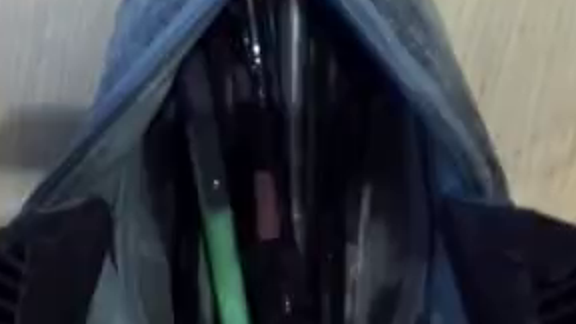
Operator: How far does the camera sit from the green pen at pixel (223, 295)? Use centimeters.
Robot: It's 25.1 centimeters away.
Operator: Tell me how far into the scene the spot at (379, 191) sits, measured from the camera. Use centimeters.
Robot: 25.0 centimeters, roughly.
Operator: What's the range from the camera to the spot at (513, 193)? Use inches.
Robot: I'd say 12.0 inches.
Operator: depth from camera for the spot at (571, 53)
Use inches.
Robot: Estimated at 11.9 inches.
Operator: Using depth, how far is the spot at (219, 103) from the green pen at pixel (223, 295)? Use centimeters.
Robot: roughly 6.6 centimeters
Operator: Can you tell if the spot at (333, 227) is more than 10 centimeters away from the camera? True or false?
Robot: true
